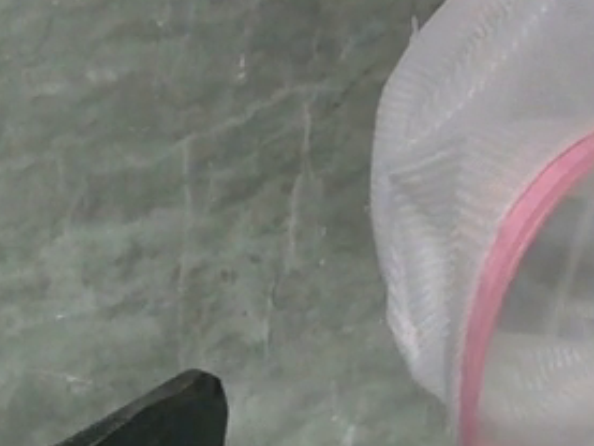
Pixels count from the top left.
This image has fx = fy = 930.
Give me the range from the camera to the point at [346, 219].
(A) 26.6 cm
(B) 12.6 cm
A
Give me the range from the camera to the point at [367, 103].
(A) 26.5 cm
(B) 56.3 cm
A
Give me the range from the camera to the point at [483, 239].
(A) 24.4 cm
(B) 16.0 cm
B
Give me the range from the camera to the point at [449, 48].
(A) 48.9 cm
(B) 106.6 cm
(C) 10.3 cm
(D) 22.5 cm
D
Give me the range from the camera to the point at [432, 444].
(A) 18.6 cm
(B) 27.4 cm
B
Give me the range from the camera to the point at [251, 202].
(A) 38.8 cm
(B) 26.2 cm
B
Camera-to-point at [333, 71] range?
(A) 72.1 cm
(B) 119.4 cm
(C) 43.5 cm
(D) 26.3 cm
D
